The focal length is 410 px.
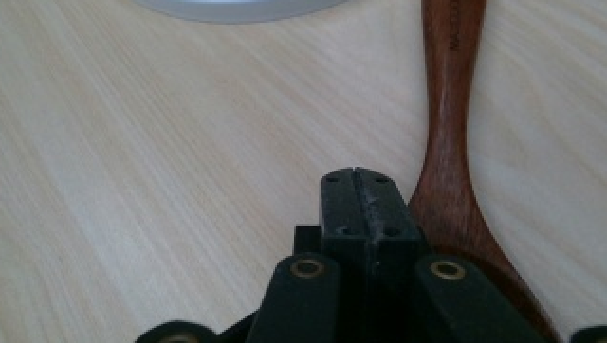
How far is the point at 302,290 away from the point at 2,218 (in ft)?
0.505

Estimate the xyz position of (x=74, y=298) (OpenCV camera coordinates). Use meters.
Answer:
(-0.080, 0.045, 0.146)

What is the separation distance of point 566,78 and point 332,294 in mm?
129

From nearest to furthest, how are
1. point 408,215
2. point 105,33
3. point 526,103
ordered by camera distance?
point 408,215 < point 526,103 < point 105,33

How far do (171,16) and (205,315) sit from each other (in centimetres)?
12.9

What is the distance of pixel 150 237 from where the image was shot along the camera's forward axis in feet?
0.488

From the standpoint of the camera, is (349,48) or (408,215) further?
(349,48)

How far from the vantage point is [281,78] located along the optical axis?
6.42 inches

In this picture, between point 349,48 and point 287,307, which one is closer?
point 287,307

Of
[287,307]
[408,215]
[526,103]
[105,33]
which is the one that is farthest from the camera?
[105,33]

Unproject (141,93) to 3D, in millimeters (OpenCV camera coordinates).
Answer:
(-67, -32, 173)

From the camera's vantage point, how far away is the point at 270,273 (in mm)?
137

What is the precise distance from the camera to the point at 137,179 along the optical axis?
0.158 meters

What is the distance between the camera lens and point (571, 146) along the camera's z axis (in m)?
0.134

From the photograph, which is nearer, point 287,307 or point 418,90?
point 287,307

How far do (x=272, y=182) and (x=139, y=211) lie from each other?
0.051 m

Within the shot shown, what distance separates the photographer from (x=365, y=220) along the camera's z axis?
0.265ft

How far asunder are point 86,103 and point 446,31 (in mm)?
147

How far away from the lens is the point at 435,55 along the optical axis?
0.144 metres

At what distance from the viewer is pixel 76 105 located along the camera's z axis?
0.579ft

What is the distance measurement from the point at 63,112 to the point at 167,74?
48 millimetres

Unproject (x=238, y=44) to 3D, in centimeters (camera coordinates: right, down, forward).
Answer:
(-2.7, -5.3, 17.3)

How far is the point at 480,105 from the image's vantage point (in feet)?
0.474
